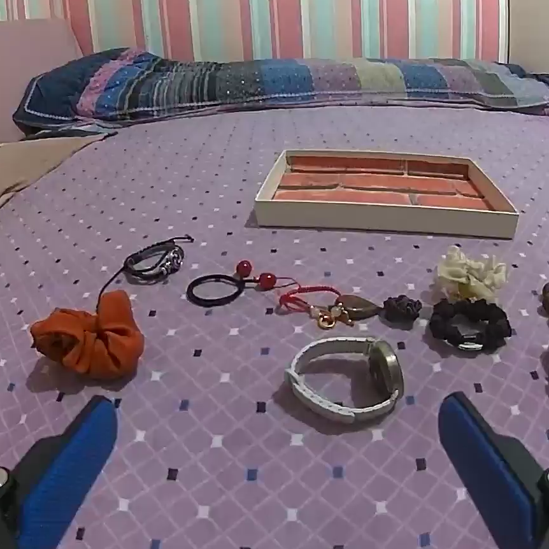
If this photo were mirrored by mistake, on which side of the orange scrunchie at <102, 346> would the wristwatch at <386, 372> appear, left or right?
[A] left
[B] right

A

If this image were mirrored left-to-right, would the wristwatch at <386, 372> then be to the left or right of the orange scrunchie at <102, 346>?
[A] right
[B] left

B

